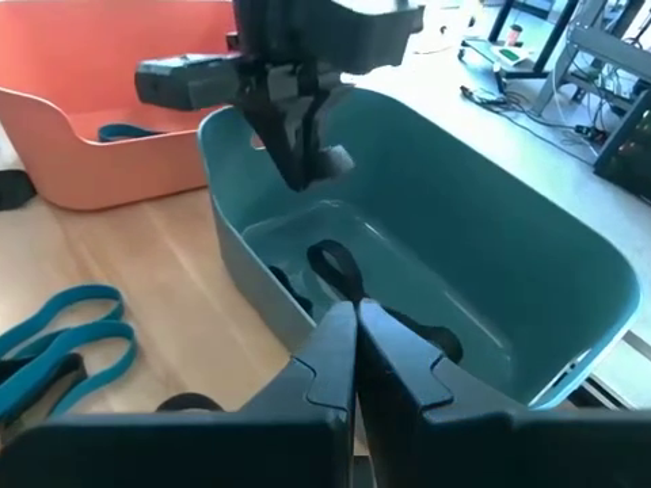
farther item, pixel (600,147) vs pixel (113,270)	Pixel (600,147)
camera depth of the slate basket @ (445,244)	37.8 centimetres
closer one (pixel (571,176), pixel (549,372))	Pixel (549,372)
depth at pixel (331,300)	35.7 centimetres
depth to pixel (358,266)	38.8 centimetres
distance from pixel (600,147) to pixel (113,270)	310.5 centimetres
